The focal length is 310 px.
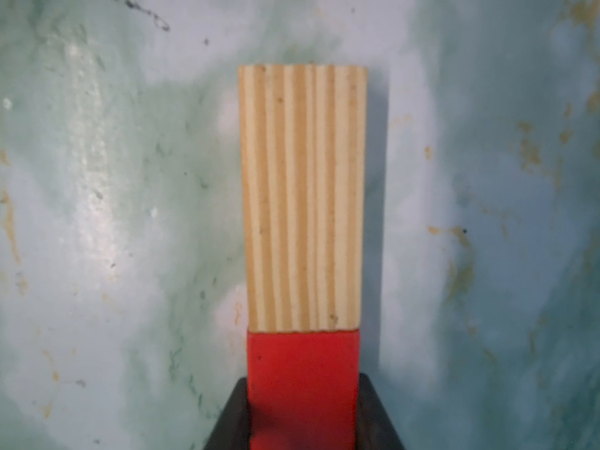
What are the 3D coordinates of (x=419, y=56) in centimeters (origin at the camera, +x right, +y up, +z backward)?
(3.1, 4.2, -8.2)

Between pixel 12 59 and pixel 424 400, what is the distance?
0.149 meters

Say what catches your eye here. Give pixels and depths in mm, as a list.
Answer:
- red block (302, 355): 78 mm
- striped wood block (302, 197): 72 mm

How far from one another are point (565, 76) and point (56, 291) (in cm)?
15.3

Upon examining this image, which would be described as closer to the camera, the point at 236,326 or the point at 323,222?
the point at 323,222

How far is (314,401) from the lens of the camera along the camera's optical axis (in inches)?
3.16

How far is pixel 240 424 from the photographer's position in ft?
0.242

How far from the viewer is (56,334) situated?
0.291 ft

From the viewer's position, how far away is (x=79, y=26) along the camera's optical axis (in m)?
0.074

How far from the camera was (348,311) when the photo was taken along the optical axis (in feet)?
0.257

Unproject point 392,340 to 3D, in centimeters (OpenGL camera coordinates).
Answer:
(2.9, -3.4, -9.8)

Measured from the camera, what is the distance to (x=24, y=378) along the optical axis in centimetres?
9.0

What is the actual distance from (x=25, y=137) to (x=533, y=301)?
15.3cm

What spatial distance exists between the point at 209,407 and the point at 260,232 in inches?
2.42

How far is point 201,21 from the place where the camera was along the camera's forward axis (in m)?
0.076

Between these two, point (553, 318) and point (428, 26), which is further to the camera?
point (553, 318)

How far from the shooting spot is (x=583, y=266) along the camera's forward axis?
0.098 meters
